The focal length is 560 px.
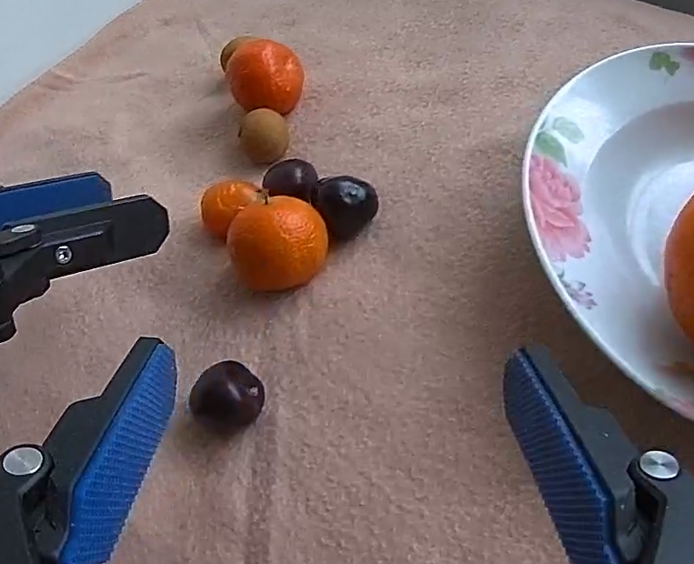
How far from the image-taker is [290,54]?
0.269 m

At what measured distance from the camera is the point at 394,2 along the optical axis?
1.049 ft

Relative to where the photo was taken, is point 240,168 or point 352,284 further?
point 240,168

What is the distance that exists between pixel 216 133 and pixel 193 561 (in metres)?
0.209

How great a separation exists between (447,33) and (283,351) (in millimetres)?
207

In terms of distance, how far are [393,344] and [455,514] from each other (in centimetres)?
6.3

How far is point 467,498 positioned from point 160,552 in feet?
0.322

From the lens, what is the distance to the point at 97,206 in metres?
0.152

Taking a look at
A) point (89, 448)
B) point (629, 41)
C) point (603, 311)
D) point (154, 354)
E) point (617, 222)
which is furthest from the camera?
point (629, 41)

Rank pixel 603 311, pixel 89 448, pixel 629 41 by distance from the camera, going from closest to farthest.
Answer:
pixel 89 448 < pixel 603 311 < pixel 629 41

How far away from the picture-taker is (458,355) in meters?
0.185

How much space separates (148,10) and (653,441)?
42.8cm

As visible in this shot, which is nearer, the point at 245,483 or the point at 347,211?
the point at 245,483

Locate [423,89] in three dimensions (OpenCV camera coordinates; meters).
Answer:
(0.039, -0.095, 0.266)

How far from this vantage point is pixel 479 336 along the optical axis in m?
0.188

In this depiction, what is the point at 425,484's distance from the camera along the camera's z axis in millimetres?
162

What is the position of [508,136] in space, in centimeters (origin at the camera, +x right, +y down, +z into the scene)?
(7.2, -6.3, 23.5)

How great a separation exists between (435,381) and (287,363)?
0.052m

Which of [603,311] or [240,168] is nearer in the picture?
[603,311]

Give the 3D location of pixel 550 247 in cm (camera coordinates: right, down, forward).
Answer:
(6.3, -0.9, 16.5)

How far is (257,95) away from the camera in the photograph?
0.261 metres

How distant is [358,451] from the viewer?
0.564ft

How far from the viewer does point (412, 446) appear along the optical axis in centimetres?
16.9
